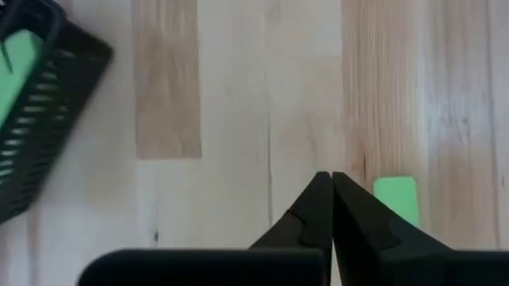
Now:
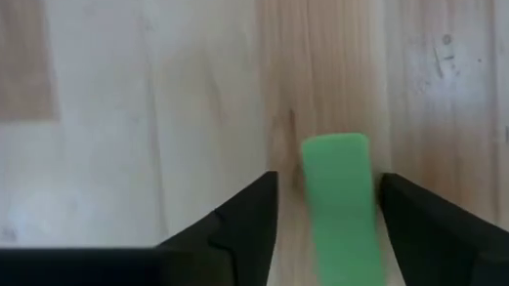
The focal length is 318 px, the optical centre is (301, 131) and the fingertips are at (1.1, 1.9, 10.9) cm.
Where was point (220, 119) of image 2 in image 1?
[316, 162]
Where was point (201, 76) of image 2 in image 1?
[304, 134]
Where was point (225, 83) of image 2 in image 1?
[320, 139]
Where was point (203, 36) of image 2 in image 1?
[307, 110]
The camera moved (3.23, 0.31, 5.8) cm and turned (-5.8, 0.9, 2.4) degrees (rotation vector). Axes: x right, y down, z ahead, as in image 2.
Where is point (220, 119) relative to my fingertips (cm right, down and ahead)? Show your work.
In image 1: (316, 162)
Lens distortion: small
Without the rotation = (316, 162) rotated by (5.8, -0.9, -2.4) degrees = (312, 129)
Parallax in x = 312 - 220 = 92 px
Pixels from centre = 312 - 301 = 11 px
Depth = (focal length × move right - pixels from centre × move ahead) / parallax = (318 × 3.23 - 11 × 5.8) / 92 = (1027.14 - 63.8) / 92 = 963.34 / 92 = 10.5 cm
Right of the camera = (x - centre x) × depth / focal length = (220 - 301) × 10.5 / 318 = -2.7 cm
Down from the camera = (y - centre y) × depth / focal length = (119 - 131) × 10.5 / 318 = -0.4 cm
Offset = (right, down, depth) - fingertips = (-2.7, -0.4, 10.5) - (1.1, 1.9, 10.9) = (-3.8, -2.3, -0.4) cm
Between the fingers? no
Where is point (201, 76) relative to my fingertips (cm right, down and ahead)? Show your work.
In image 1: (304, 134)
Lens distortion: small
Without the rotation = (304, 134) rotated by (5.8, -0.9, -2.4) degrees = (298, 102)
Parallax in x = 298 - 201 = 97 px
Pixels from centre = 298 - 301 = -3 px
Depth = (focal length × move right - pixels from centre × move ahead) / parallax = (318 × 3.23 - (-3) × 5.8) / 97 = (1027.14 - (-17.4)) / 97 = 1044.54 / 97 = 10.8 cm
Right of the camera = (x - centre x) × depth / focal length = (201 - 301) × 10.8 / 318 = -3.4 cm
Down from the camera = (y - centre y) × depth / focal length = (76 - 131) × 10.8 / 318 = -1.9 cm
Offset = (right, down, depth) - fingertips = (-3.4, -1.9, 10.8) - (1.1, 1.9, 10.9) = (-4.5, -3.8, -0.1) cm
Between the fingers? no
